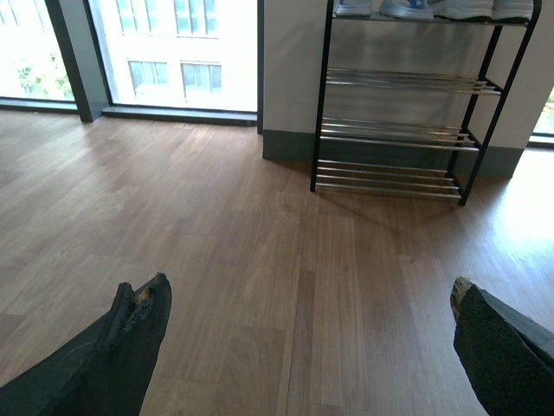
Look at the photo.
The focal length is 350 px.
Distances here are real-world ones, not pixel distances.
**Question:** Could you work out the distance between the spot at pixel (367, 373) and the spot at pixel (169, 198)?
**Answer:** 77.7 cm

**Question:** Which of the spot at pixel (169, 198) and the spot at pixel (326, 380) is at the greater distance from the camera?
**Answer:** the spot at pixel (169, 198)

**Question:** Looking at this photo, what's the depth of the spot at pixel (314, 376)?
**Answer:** 61.2 cm

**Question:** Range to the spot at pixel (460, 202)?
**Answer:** 107.7 cm

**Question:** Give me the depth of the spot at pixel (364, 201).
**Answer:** 108.9 cm

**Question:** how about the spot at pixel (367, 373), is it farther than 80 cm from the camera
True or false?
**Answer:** false

